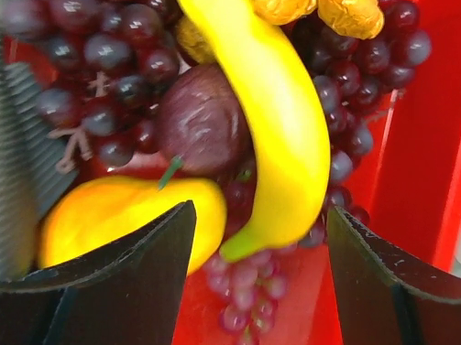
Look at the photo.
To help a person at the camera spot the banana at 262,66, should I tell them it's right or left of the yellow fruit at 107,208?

right

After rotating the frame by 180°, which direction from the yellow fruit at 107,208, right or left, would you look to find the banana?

left

